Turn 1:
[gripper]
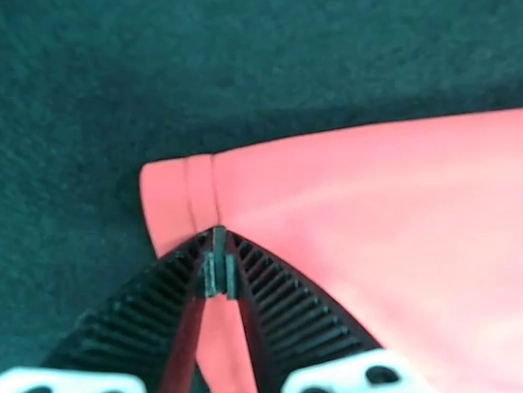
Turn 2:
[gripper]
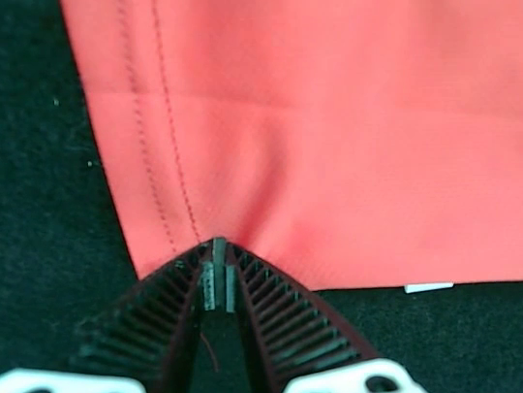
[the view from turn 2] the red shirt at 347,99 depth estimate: 13 cm
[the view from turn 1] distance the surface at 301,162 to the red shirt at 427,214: 4 cm
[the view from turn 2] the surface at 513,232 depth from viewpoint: 15 cm
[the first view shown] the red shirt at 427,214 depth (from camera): 14 cm
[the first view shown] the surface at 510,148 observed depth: 13 cm
